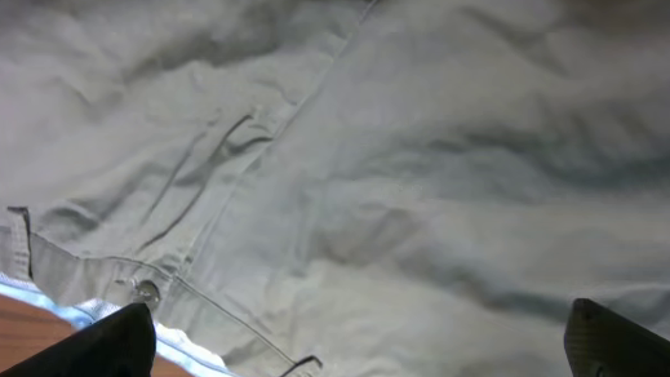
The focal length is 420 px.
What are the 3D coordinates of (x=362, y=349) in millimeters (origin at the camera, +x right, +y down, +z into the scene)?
(19, 111, 289)

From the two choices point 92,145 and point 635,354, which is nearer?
point 635,354

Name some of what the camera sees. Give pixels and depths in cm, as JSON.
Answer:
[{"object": "shorts", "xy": [438, 172], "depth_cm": 22.3}]

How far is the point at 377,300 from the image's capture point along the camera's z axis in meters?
0.268

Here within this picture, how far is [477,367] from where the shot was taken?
0.288 meters

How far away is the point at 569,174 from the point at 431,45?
10.2cm

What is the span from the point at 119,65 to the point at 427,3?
0.153 meters

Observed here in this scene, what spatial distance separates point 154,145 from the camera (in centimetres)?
23.1

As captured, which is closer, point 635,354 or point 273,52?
point 635,354

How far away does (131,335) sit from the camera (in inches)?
3.53

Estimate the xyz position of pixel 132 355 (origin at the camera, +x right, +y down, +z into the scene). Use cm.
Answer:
(-4.3, 3.5, 9.0)

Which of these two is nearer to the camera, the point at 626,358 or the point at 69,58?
the point at 626,358

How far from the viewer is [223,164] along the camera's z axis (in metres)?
0.233

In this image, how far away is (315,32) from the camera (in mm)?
196

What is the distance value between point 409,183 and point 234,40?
0.115m

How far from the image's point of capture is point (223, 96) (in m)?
0.215

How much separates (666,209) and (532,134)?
0.092m

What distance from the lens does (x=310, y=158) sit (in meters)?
0.226
